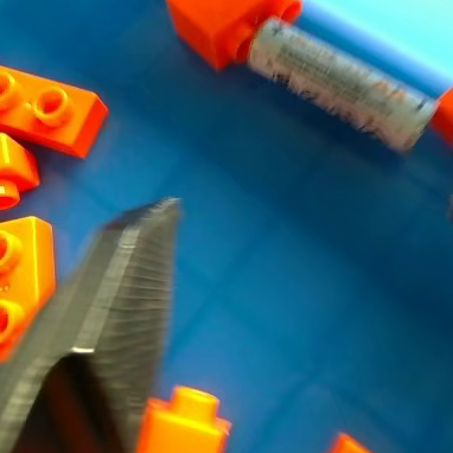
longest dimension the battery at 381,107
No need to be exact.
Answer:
around 5 cm
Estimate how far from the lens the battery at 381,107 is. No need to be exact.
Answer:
around 11 cm
